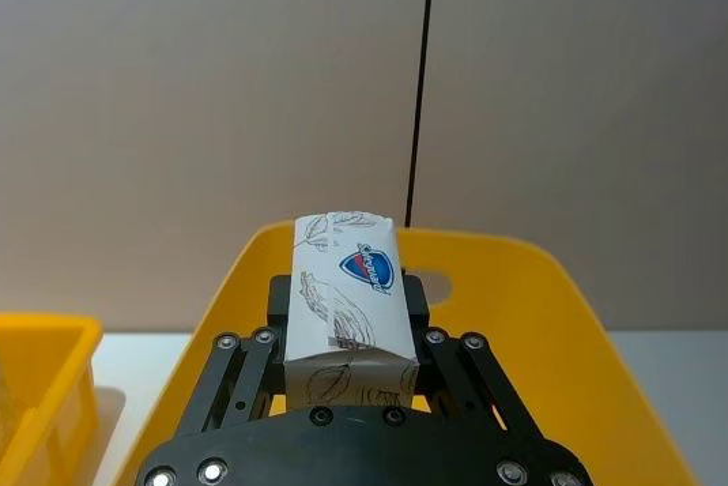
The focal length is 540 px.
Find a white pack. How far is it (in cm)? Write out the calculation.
Location: (351, 292)
Edges: (288, 311), (407, 306)
Span in the image = √((407 - 288)² + (311 - 306)²) = 119 px
Actual span ≈ 3.4 cm
Depth = focal length × actual span / span in the image = 540 × 3.4 / 119 = 15.4 cm
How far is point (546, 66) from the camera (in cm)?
37.7
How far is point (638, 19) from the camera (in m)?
0.366
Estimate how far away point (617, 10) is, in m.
0.363
